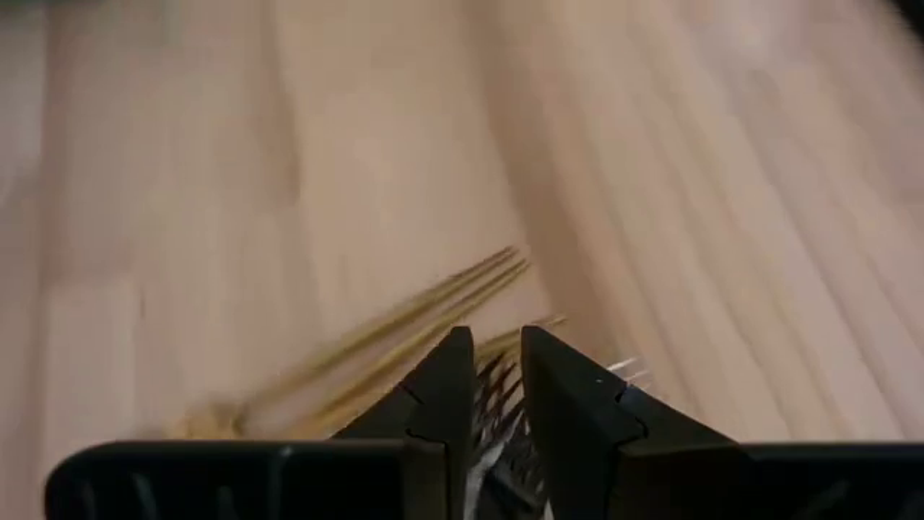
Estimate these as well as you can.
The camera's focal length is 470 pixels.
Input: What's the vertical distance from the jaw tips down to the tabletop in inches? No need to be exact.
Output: approximately 5 inches
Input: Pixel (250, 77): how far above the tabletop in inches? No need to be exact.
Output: approximately 0 inches
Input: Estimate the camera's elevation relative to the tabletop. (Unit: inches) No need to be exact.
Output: approximately 9 inches
